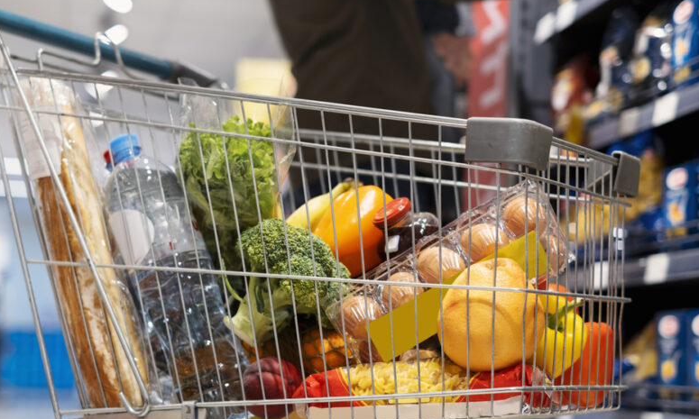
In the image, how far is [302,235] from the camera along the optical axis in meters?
0.95

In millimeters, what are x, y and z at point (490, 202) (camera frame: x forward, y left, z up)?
(1043, -194, 10)

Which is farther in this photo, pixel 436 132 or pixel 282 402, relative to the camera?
pixel 436 132

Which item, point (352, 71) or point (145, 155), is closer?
point (145, 155)

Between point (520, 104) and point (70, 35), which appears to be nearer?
point (70, 35)

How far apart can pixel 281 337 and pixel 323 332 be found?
2.3 inches

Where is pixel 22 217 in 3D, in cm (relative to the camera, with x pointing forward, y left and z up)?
(1523, 662, -17)

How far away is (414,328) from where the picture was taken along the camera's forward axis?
2.96ft

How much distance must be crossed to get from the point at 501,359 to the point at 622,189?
321mm

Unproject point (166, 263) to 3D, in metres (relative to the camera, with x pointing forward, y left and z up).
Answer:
(0.97, 0.24, -0.07)

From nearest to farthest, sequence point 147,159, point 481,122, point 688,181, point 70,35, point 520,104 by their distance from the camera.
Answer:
point 481,122 < point 147,159 < point 70,35 < point 688,181 < point 520,104

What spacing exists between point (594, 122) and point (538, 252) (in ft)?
4.69

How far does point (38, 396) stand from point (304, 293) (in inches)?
530

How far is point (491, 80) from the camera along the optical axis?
8.93ft

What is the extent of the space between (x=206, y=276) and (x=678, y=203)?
1.34 metres

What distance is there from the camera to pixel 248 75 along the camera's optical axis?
3.55m

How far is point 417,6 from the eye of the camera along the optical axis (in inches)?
95.6

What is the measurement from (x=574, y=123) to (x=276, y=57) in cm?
529

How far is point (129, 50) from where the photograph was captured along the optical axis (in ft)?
4.40

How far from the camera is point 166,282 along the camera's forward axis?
0.98 m

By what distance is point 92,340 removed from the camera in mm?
943

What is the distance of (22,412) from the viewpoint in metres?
9.06

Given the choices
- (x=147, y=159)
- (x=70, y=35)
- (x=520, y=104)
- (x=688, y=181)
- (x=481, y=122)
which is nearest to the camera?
(x=481, y=122)
